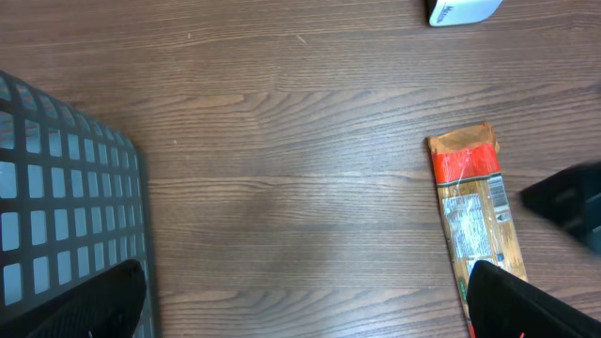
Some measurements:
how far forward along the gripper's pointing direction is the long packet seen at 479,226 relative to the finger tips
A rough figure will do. 0.26m
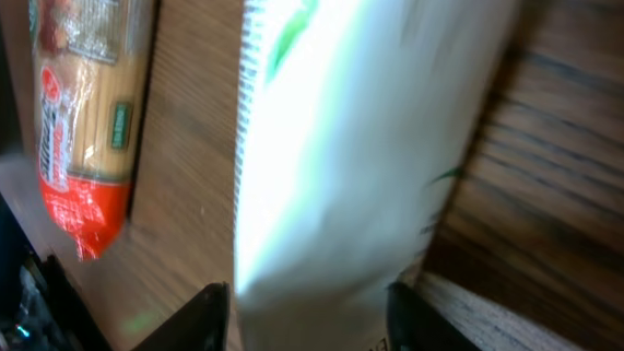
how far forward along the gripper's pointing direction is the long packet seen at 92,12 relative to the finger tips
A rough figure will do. 0.10m
